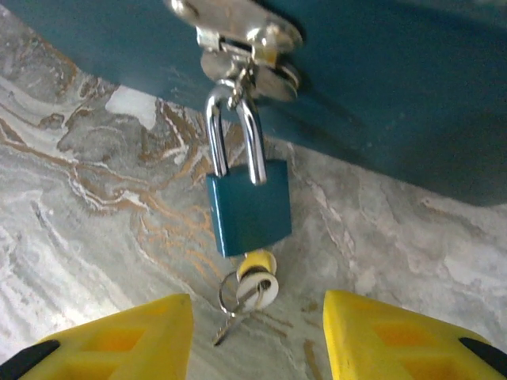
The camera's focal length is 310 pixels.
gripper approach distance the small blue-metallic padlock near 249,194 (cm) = 0.8
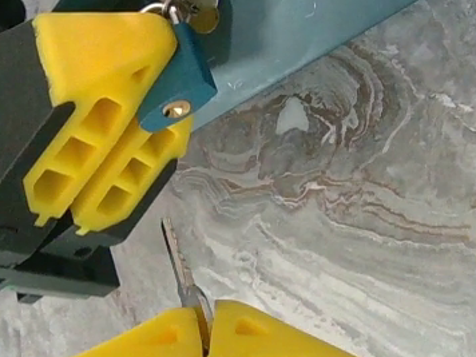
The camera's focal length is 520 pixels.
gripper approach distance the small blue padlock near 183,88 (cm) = 6.8
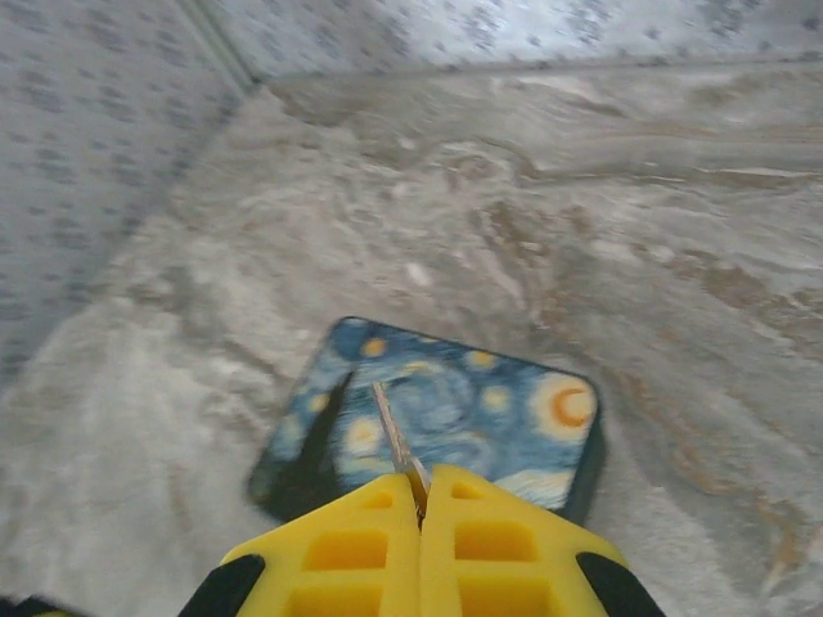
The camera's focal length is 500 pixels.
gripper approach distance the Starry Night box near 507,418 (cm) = 13.3
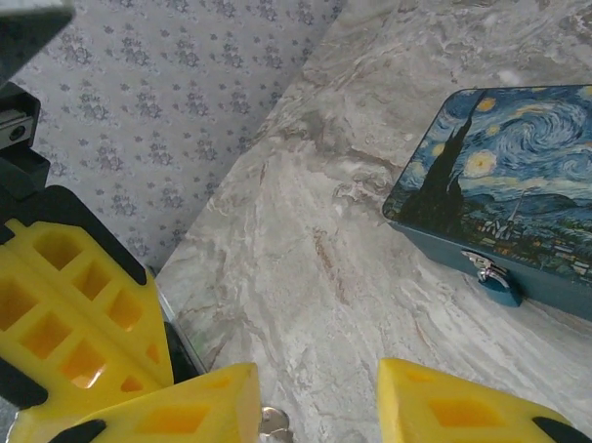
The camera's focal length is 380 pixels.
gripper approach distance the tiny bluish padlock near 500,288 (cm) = 15.2
